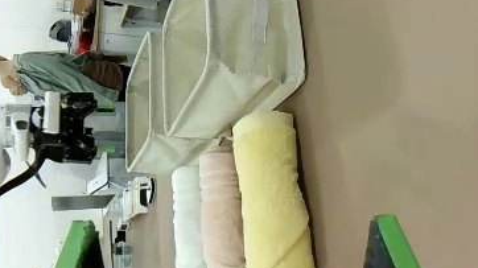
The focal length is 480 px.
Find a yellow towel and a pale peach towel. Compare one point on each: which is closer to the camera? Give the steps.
Yellow towel: at (275, 215), depth ≈ 53.8 cm
Pale peach towel: at (219, 181), depth ≈ 71.9 cm
Compare the depths: 53.8 < 71.9
Answer: yellow towel
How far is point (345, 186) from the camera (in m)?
0.503
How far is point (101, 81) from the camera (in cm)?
301.2
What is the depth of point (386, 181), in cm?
43.9
